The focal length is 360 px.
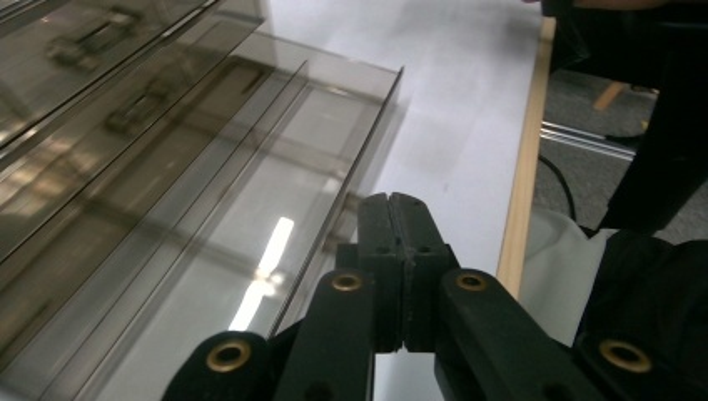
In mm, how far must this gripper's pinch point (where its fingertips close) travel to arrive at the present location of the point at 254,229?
98

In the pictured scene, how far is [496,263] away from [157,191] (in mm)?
184

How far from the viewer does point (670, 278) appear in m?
0.27

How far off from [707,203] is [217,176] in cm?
132.9

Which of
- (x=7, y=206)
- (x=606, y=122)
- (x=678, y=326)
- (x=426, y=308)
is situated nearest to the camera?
(x=426, y=308)

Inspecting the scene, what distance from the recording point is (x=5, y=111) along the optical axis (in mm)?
118

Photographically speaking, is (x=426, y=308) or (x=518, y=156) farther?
(x=518, y=156)

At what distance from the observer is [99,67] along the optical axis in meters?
0.14

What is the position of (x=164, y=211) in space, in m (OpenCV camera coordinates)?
(-0.101, 0.006, 0.191)

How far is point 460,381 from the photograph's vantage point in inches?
2.34

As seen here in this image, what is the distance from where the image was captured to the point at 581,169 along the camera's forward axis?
3.623 feet

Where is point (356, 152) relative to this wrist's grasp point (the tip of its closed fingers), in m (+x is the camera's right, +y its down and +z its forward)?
(-0.008, -0.037, 0.111)

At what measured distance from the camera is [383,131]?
9.34 inches

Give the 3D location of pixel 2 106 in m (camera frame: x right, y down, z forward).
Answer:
(-0.114, -0.031, 0.117)

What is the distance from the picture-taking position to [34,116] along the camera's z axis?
0.13m

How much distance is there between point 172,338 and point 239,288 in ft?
0.11

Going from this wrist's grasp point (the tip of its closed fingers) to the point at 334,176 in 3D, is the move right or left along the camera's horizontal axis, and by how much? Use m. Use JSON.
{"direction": "left", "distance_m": 0.021}

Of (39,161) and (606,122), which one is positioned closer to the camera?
(39,161)

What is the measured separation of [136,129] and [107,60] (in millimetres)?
31

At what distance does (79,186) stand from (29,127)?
0.099 ft

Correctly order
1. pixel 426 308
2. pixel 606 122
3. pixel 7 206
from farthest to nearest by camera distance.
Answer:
1. pixel 606 122
2. pixel 7 206
3. pixel 426 308

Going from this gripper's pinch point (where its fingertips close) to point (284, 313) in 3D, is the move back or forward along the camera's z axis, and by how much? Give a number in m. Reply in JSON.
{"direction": "forward", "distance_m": 0.052}

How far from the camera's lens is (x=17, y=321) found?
14.5cm

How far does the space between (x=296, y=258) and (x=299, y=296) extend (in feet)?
0.07

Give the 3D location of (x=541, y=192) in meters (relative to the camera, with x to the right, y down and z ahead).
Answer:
(0.549, -0.023, 1.057)

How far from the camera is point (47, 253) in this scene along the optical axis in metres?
0.16

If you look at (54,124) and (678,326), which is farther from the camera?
(678,326)
